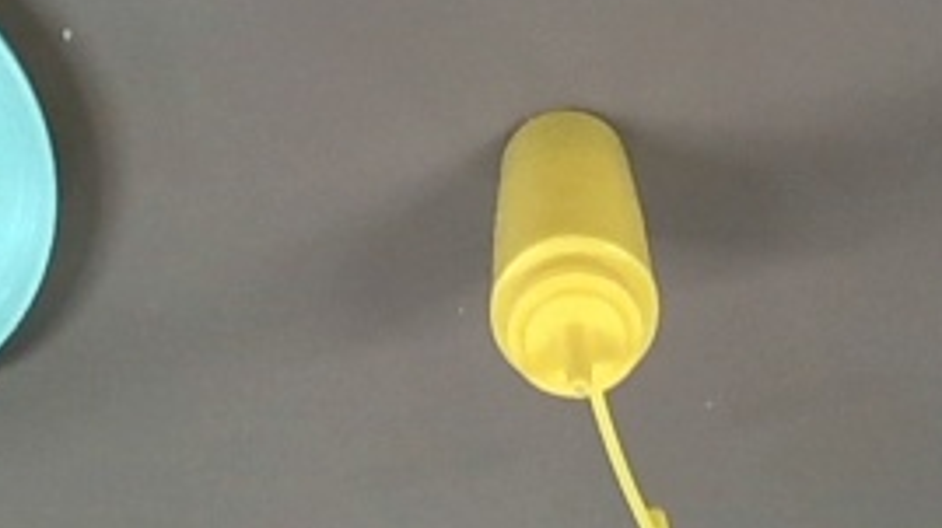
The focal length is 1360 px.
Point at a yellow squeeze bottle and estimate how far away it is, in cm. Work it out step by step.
Pixel: (572, 295)
Edge pixels: (500, 341), (653, 332)
Span in pixels = √((653 - 500)² + (341 - 332)²) = 153 px
True span ≈ 4.3 cm
Distance from the camera = focal length × true span / span in pixels = 1360 × 4.3 / 153 = 38.2 cm
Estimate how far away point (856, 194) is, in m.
0.516
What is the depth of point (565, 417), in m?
0.543
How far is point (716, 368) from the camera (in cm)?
53.7
